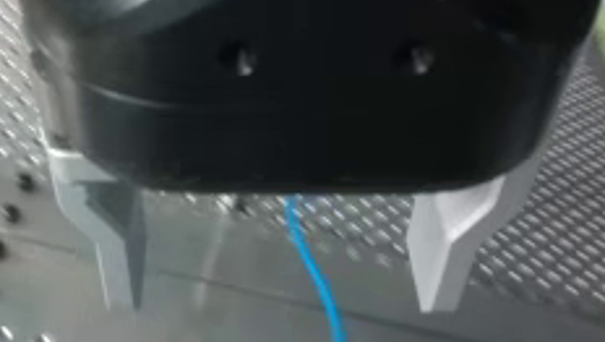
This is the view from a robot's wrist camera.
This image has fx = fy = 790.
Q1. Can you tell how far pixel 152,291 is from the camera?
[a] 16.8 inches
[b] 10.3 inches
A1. a

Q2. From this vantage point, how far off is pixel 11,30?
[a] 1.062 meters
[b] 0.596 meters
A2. b

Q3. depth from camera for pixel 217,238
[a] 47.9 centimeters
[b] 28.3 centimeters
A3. a

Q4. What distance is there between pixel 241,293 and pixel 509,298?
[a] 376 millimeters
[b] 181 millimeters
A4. b

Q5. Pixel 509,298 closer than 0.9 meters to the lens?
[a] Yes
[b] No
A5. a

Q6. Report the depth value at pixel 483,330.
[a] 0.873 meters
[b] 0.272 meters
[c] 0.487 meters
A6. c

